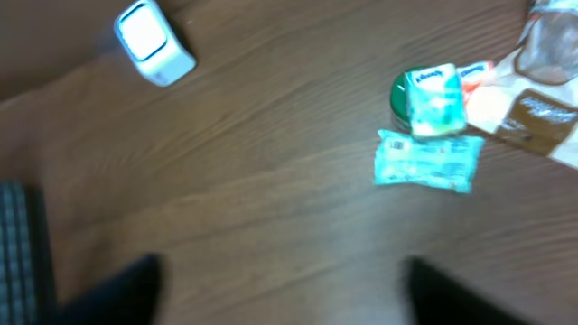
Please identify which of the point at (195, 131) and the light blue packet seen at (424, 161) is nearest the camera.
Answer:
light blue packet seen at (424, 161)
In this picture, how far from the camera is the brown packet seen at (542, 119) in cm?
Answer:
34.4
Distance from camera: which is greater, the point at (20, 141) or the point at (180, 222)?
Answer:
point at (20, 141)
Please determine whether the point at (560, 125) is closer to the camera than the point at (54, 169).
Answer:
Yep.
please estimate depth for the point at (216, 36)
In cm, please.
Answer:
54.9
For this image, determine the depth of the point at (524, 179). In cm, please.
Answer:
36.4
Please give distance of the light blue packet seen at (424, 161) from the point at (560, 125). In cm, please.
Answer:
15.1
